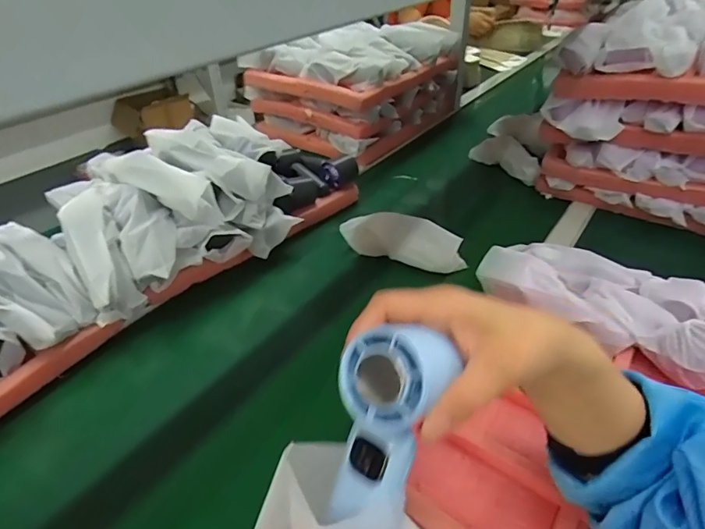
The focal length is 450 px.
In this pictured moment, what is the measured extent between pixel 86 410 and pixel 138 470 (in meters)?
0.16

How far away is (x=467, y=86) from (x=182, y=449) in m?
1.31

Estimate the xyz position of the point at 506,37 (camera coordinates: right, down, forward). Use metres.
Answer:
(0.631, -0.928, 1.839)

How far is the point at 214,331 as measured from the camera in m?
0.76

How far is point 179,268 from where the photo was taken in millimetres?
627

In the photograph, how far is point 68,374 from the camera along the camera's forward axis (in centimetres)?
56.9

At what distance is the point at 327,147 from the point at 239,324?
0.45m

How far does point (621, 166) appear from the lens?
2.513 feet

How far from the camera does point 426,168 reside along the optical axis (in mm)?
1220

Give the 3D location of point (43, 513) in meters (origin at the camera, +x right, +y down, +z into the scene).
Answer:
(-0.395, 0.317, 0.574)

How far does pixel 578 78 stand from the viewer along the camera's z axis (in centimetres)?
73.3

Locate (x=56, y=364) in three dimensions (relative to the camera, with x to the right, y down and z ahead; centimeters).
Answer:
(-35.8, 12.1, 54.4)

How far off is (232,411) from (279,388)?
7.0cm

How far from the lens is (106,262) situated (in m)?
0.57

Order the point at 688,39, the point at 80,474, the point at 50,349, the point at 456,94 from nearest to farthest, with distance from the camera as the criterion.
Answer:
the point at 50,349 < the point at 80,474 < the point at 688,39 < the point at 456,94

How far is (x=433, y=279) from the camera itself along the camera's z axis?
2.316 feet

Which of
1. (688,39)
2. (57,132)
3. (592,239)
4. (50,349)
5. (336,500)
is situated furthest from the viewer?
(57,132)

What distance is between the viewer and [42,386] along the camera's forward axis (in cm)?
53.6

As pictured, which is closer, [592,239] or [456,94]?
[592,239]

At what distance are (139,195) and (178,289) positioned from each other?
0.463ft

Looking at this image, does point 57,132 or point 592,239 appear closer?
point 592,239

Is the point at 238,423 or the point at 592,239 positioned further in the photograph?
the point at 592,239

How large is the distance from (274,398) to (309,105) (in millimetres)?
636
